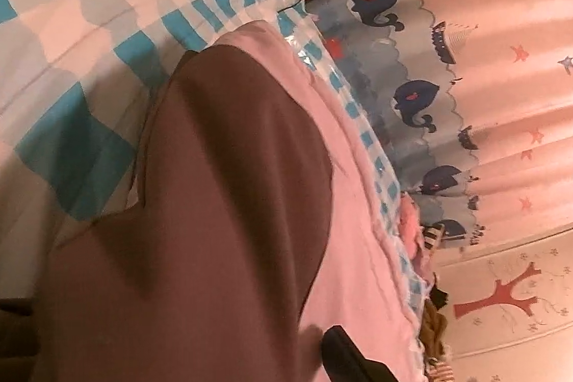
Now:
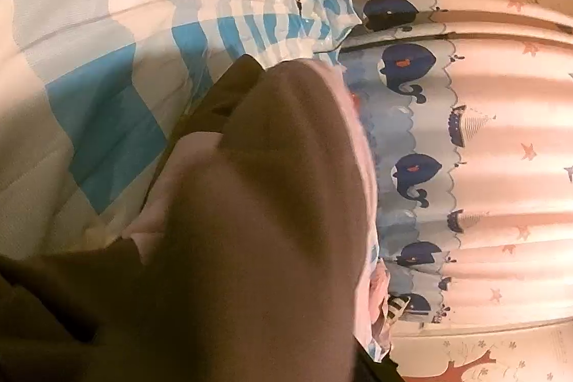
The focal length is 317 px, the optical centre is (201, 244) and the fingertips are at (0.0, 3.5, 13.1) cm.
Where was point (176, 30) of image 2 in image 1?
[118, 49]
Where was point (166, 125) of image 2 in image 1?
[131, 136]
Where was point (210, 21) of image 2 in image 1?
[154, 24]
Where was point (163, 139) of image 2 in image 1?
[131, 149]
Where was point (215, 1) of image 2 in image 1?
[153, 4]
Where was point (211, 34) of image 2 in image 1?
[158, 35]
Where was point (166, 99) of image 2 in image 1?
[125, 113]
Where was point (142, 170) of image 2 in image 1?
[118, 176]
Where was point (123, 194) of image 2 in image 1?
[108, 203]
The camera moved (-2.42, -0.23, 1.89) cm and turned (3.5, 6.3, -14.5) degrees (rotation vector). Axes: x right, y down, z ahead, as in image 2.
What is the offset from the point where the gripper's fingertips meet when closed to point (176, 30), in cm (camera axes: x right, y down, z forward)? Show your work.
Match in image 1: (118, 49)
Lens distortion: large, but it has little effect on this depth
With the camera's turn undone = (118, 49) rotated by (-3.5, -6.3, 14.5) degrees = (133, 51)
Disparity in x = 133 - 176 = -43 px
Pixels from centre = 133 - 201 = -68 px
Depth = (focal length × move right - pixels from centre × move ahead) / disparity = (317 × (-2.42) - (-68) × 1.89) / (-43) = (-767.14 - (-128.52)) / (-43) = -638.62 / (-43) = 14.9 cm
Right of the camera ≈ -1.4 cm
Down from the camera ≈ -12.1 cm
Offset = (right, down, depth) - fingertips = (-1.4, -12.1, 14.9) - (0.0, 3.5, 13.1) = (-1.4, -15.6, 1.8) cm
Between the fingers? no
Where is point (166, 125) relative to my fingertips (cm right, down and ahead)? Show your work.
Match in image 1: (131, 136)
Lens distortion: small
With the camera's turn undone = (131, 136) rotated by (-3.5, -6.3, 14.5) degrees = (123, 136)
Disparity in x = 123 - 166 = -43 px
Pixels from centre = 123 - 201 = -78 px
Depth = (focal length × move right - pixels from centre × move ahead) / disparity = (317 × (-2.42) - (-78) × 1.89) / (-43) = (-767.14 - (-147.42)) / (-43) = -619.72 / (-43) = 14.4 cm
Right of the camera ≈ -1.6 cm
Down from the camera ≈ -5.7 cm
Offset = (right, down, depth) - fingertips = (-1.6, -5.7, 14.4) - (0.0, 3.5, 13.1) = (-1.6, -9.2, 1.3) cm
Between the fingers? no
